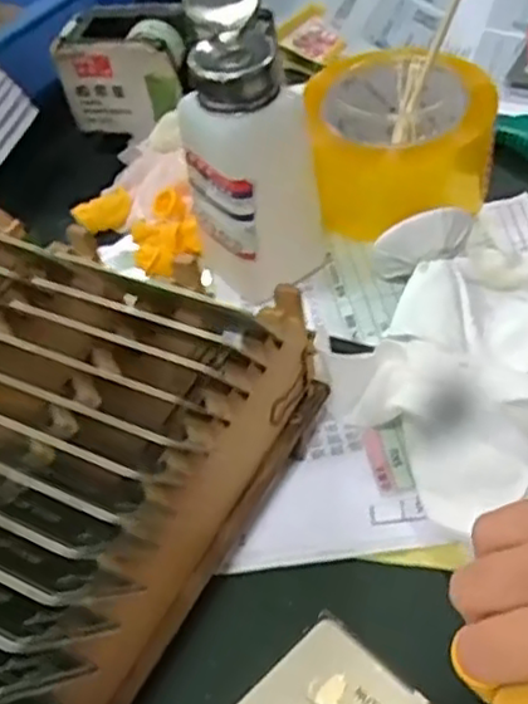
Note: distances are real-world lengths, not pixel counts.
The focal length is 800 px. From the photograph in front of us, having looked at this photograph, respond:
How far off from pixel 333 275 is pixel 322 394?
10.1 centimetres

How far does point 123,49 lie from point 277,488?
0.939 feet

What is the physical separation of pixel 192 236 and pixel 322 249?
0.072m

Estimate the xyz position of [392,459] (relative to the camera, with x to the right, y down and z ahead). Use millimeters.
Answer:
(58, 48, 354)

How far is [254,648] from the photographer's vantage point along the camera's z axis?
0.996ft

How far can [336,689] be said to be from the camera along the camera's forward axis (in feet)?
0.942

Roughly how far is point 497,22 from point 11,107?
0.411 m

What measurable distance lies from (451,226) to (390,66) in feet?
0.389

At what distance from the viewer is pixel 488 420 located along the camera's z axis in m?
0.329

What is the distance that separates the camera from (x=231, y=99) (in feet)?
1.178

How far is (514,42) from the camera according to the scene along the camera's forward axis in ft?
1.818

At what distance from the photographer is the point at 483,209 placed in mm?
456

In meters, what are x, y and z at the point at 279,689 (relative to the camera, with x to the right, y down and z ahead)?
(0.006, 0.124, 0.290)

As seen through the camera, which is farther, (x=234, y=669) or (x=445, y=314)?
(x=445, y=314)

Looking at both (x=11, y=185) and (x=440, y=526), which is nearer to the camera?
(x=440, y=526)

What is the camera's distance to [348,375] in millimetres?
359

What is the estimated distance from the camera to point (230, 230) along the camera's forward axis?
396mm

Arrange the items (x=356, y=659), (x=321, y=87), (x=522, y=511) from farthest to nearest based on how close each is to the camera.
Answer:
1. (x=321, y=87)
2. (x=356, y=659)
3. (x=522, y=511)

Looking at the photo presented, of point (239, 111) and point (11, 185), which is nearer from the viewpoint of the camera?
point (239, 111)

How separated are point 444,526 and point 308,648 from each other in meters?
0.072

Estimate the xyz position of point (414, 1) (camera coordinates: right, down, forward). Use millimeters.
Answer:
(108, -250, 580)

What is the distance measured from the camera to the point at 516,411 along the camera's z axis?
338 millimetres

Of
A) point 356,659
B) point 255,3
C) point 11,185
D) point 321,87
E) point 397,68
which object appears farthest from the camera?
point 11,185
